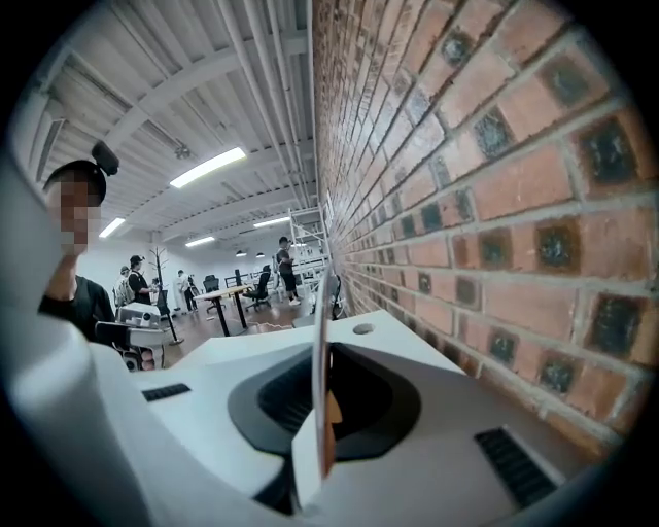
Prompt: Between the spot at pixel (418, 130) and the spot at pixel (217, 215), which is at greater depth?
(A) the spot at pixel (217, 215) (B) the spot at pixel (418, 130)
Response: A

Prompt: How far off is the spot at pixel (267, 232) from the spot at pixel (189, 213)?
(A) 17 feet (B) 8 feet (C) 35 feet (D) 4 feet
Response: B

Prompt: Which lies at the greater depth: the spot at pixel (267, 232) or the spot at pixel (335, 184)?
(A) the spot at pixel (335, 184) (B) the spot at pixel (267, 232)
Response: B

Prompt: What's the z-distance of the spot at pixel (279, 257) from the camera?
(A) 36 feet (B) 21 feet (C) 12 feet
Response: C

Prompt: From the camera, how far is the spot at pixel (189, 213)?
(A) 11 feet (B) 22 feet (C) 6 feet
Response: A

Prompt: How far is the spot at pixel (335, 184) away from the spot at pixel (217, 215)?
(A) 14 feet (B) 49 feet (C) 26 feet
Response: A

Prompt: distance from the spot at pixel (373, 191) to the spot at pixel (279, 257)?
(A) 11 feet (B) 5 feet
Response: A

